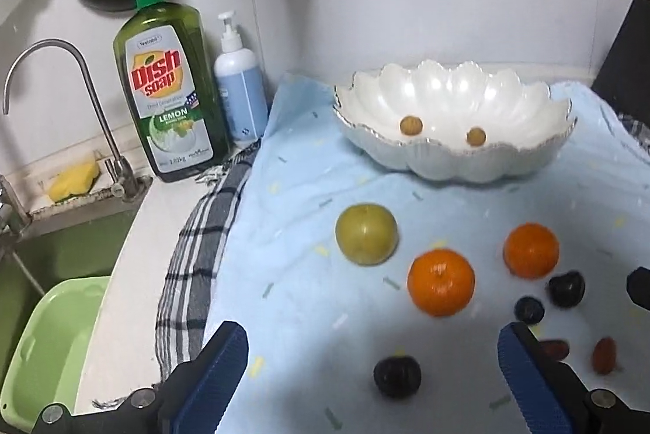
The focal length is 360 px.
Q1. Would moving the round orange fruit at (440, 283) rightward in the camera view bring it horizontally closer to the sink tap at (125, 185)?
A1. no

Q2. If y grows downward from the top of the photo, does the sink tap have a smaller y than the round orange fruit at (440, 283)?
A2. yes

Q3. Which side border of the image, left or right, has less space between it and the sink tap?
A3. left

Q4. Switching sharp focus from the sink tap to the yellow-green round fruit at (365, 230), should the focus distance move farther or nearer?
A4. nearer

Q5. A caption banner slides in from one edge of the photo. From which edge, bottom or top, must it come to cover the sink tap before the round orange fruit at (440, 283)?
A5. top

